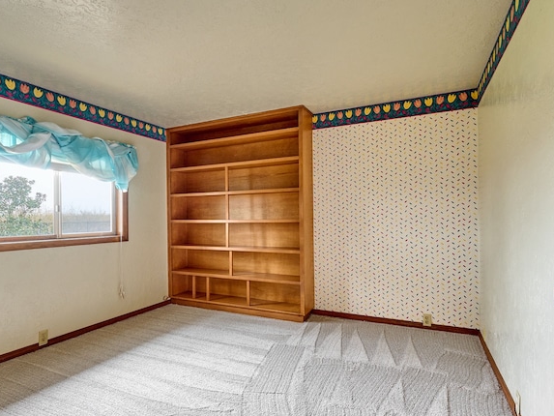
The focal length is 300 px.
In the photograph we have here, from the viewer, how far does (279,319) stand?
3.40m

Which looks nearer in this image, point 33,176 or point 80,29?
point 80,29

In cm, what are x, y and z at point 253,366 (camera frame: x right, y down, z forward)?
(-19, 127, 234)

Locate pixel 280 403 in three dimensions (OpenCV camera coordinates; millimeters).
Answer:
(22, 1245, 1861)

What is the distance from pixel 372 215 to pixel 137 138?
9.75 ft

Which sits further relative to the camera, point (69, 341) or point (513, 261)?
point (69, 341)

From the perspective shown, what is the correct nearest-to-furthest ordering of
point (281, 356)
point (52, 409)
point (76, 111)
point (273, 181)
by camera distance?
point (52, 409) → point (281, 356) → point (76, 111) → point (273, 181)

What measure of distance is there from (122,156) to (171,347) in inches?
83.1

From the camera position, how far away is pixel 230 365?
2359 mm

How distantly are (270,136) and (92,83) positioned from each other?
6.18 feet

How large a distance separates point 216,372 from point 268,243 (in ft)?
5.87

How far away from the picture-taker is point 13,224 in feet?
8.17

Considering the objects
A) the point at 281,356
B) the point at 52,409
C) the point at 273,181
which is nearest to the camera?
the point at 52,409

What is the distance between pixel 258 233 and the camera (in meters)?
3.86

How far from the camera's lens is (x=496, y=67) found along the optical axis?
2219mm

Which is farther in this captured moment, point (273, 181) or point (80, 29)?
point (273, 181)

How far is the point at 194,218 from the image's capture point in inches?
169

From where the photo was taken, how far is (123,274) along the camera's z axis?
342 centimetres

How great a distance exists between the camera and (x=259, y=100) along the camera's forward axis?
3.16m

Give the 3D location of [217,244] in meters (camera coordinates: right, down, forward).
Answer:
(-0.84, 0.51, 4.11)

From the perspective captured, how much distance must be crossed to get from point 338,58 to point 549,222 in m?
1.72

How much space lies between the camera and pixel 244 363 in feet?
7.85

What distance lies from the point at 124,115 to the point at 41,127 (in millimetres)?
1042
